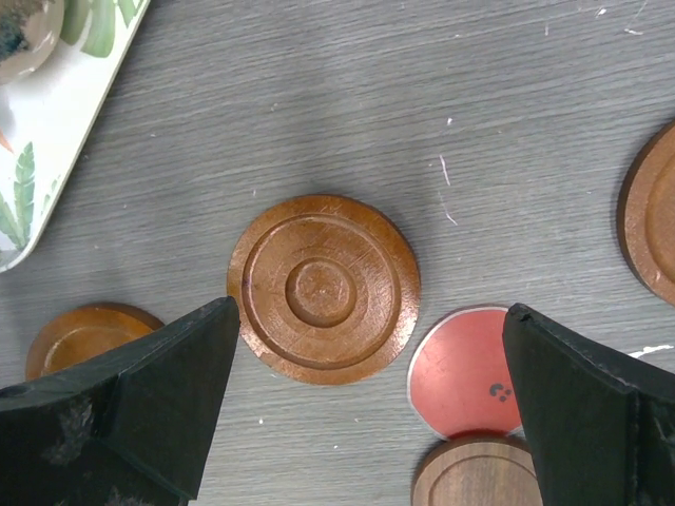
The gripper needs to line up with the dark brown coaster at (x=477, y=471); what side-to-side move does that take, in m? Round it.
Maybe 0.06 m to the right.

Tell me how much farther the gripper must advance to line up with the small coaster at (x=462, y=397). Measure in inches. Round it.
1 in along the approach axis.

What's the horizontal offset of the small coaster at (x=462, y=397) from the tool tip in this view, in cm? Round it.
5 cm to the right.

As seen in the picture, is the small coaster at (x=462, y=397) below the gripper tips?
Yes.

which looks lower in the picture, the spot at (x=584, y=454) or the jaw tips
The spot at (x=584, y=454) is lower in the picture.

